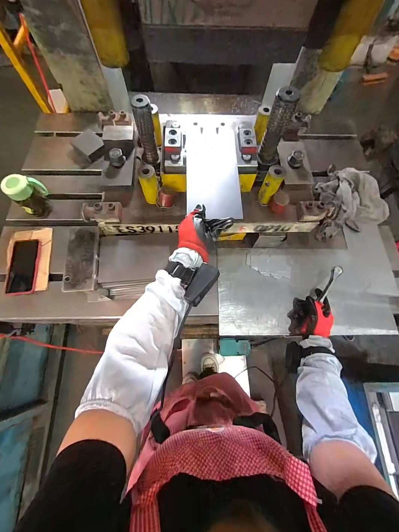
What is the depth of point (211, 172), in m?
0.498
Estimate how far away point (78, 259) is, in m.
0.499
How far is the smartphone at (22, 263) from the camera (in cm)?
60.7
